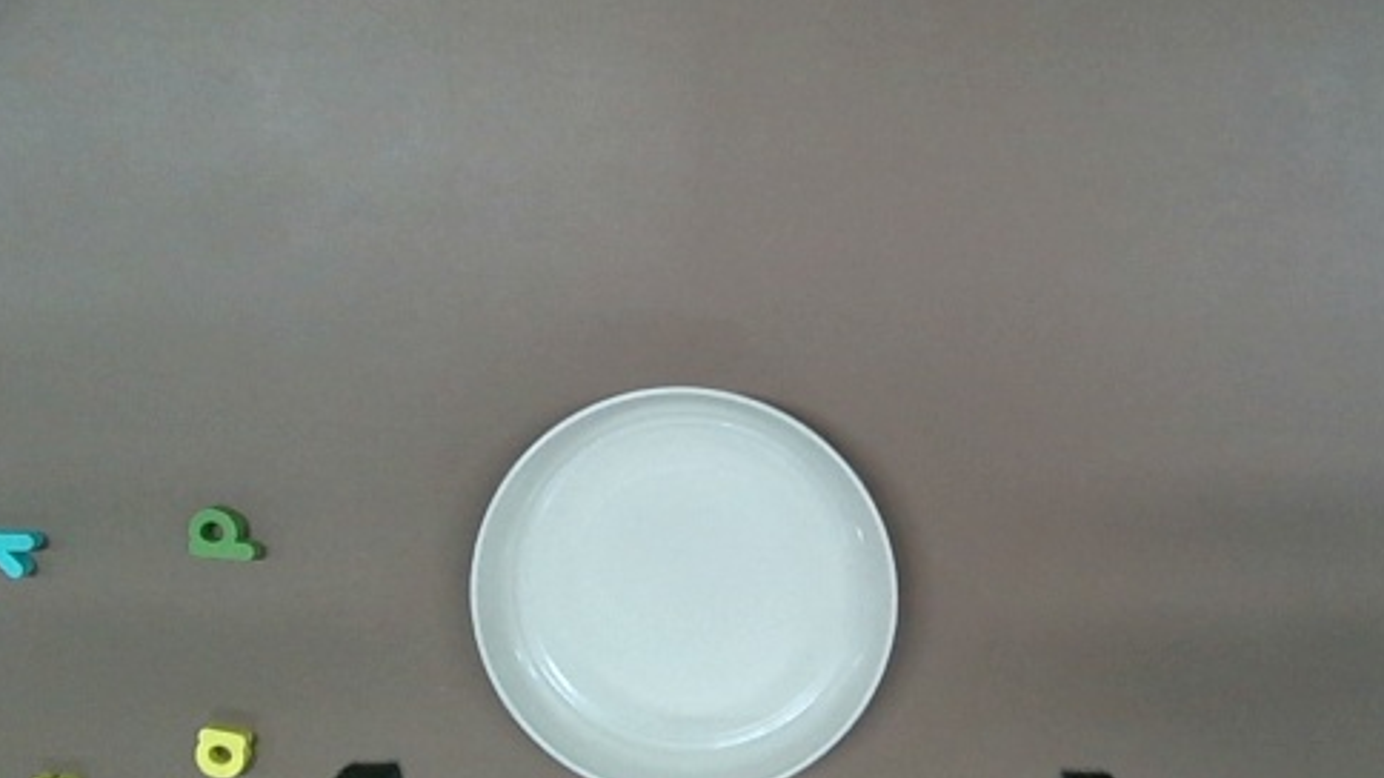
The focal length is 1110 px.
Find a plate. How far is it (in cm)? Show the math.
Pixel: (681, 576)
Edge pixels: (473, 594), (896, 594)
Size in pixels = 896 − 473 = 423 px
Actual size ≈ 19.7 cm
Depth = focal length × actual size ÷ size in pixels = 1110 × 19.7 ÷ 423 = 51.7 cm
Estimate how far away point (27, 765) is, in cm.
56.0
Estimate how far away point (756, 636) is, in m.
0.534
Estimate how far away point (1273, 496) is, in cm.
52.4
